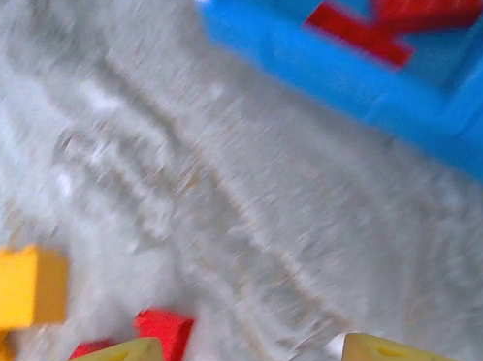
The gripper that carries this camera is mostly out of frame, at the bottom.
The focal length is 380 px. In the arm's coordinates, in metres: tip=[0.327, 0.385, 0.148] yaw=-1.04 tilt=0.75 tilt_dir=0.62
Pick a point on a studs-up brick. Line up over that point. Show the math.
Studs-up brick: pixel (408, 5)
Spot straight below the gripper: (271, 341)
Offset right in the image ≈ 0.090 m
Offset up in the image ≈ 0.193 m
Image right, in the arm's axes = (cos(yaw), sin(yaw)) = (cos(-1.04), sin(-1.04)) = (0.506, -0.862)
Image up, in the arm's axes = (-sin(yaw), cos(yaw)) = (0.862, 0.506)
Move = offset right * image right + offset up * image up = 0.090 * (0.506, -0.862) + 0.193 * (0.862, 0.506) = (0.212, 0.020) m
New position = tip + move = (0.327, 0.385) + (0.212, 0.020) = (0.539, 0.405) m
Length of the move = sqrt(0.212^2 + 0.020^2) = 0.213 m
Lined up to begin with (within 0.02 m)? 0.213 >= 0.02, so no
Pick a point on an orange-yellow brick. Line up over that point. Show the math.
Orange-yellow brick: pixel (22, 283)
Spot straight below the gripper: (271, 341)
Offset right in the image ≈ -0.130 m
Offset up in the image ≈ 0.031 m
Image right, in the arm's axes = (cos(yaw), sin(yaw)) = (cos(-1.04), sin(-1.04)) = (0.506, -0.862)
Image up, in the arm's axes = (-sin(yaw), cos(yaw)) = (0.862, 0.506)
Move = offset right * image right + offset up * image up = -0.130 * (0.506, -0.862) + 0.031 * (0.862, 0.506) = (-0.039, 0.128) m
New position = tip + move = (0.327, 0.385) + (-0.039, 0.128) = (0.288, 0.513) m
Length of the move = sqrt((-0.039)^2 + 0.128^2) = 0.134 m
Lined up to begin with (within 0.02 m)? 0.134 >= 0.02, so no
